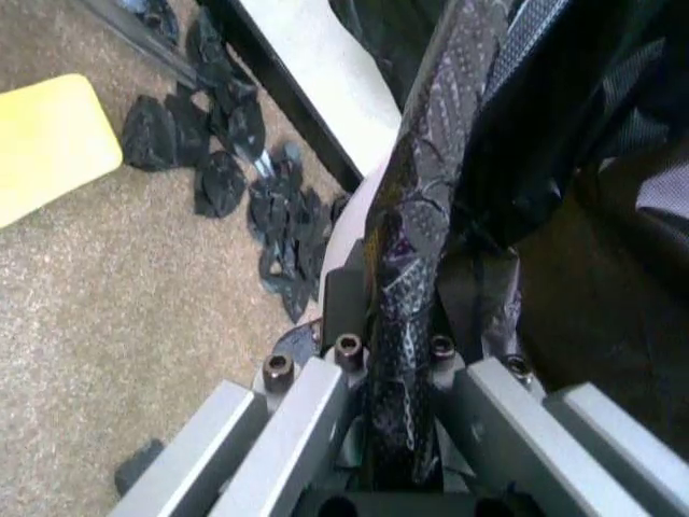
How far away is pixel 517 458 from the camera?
0.222ft

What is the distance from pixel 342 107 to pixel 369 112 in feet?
0.126

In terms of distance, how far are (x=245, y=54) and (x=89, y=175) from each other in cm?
22.6

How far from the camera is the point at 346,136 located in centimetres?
53.9

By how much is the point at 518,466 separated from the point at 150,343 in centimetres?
40.5

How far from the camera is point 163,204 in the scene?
392 millimetres

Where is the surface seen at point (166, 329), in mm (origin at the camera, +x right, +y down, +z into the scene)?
(-203, 57, 400)

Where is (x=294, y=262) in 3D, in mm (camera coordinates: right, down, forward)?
(-76, -1, 554)

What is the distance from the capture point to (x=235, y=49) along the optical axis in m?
0.449

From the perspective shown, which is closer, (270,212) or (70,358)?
(70,358)

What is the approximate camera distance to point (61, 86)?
0.294 m

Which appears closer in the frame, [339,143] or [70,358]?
[70,358]

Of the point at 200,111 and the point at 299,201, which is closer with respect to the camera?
the point at 200,111

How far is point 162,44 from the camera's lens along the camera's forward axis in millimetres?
375

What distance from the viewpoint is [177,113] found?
397mm

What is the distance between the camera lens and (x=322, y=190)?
600 mm

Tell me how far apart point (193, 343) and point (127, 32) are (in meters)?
0.262
